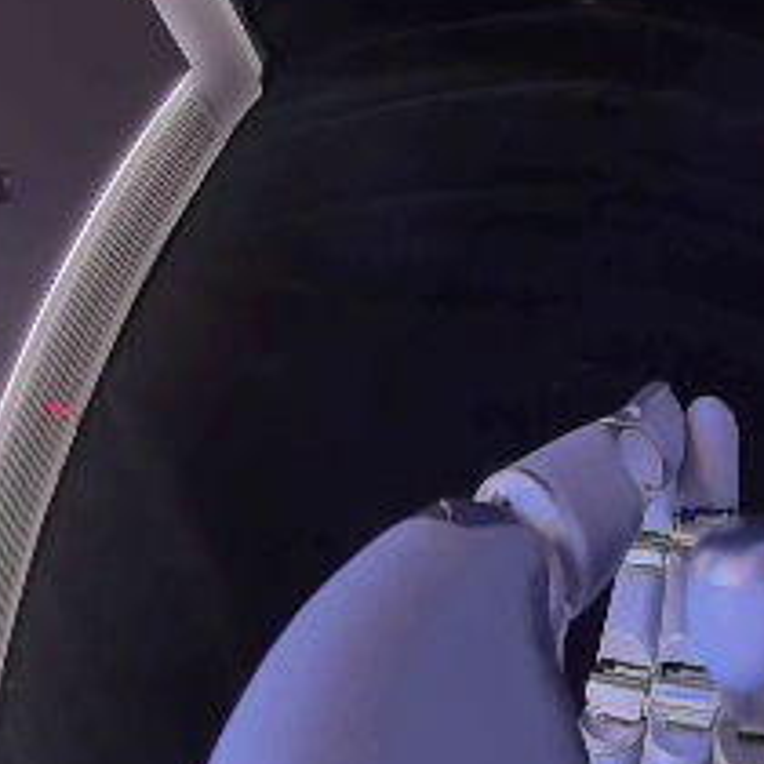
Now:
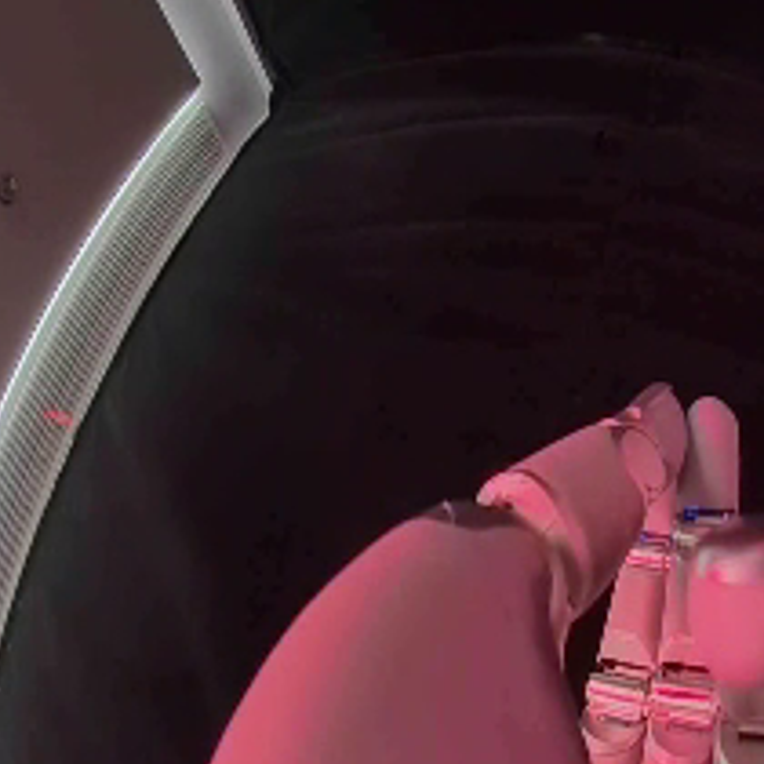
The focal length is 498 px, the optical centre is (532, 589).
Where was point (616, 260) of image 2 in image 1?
[617, 223]
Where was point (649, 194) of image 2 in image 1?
[649, 157]
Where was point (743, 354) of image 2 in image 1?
[748, 315]
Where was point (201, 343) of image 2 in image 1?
[201, 327]
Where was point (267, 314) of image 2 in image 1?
[266, 294]
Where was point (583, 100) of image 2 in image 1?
[580, 65]
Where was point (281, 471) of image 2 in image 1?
[285, 449]
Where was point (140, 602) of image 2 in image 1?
[147, 588]
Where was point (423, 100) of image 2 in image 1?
[417, 71]
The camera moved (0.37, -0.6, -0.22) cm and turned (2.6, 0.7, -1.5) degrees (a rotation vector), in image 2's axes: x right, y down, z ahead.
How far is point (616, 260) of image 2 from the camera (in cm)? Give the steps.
Match in image 1: (617, 223)
Lens distortion: too large to triangulate
Estimated depth ≈ 75.9 cm
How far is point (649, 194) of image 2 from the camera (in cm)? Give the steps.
Match in image 1: (649, 157)
Lens distortion: too large to triangulate
Estimated depth ≈ 78.6 cm
